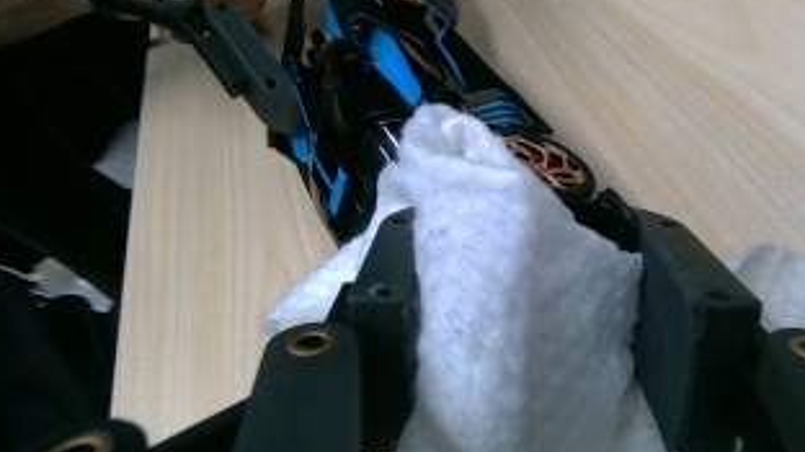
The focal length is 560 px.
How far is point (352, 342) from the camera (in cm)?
6.8
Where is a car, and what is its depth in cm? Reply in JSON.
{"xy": [385, 60], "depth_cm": 16.3}
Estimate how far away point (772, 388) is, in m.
0.061
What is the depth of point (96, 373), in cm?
28.3
